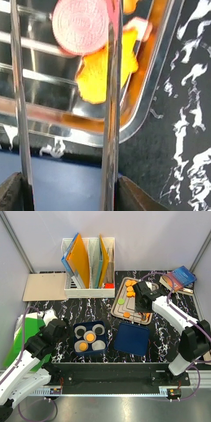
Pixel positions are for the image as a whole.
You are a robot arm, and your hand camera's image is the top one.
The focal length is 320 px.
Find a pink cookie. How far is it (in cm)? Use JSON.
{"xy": [80, 20], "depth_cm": 22.9}
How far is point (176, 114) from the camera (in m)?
0.27
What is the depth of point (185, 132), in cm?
27.7
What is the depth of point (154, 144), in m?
0.28
